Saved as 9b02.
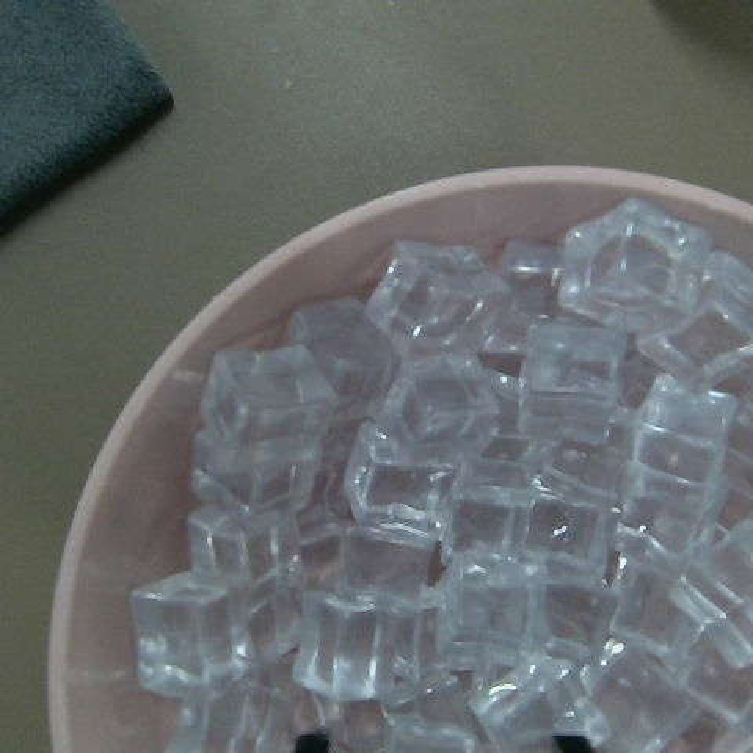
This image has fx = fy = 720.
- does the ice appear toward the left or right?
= right
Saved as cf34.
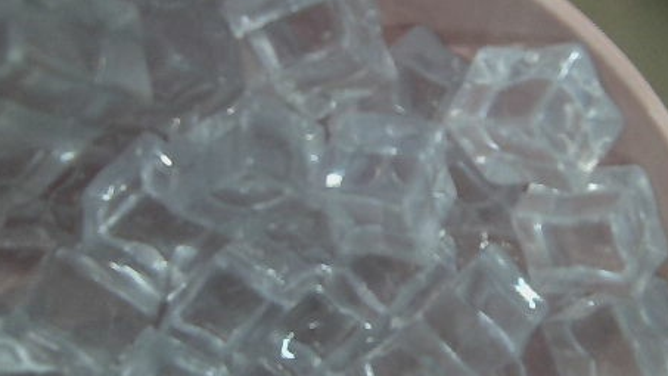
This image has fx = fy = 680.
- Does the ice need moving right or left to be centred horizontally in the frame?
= left
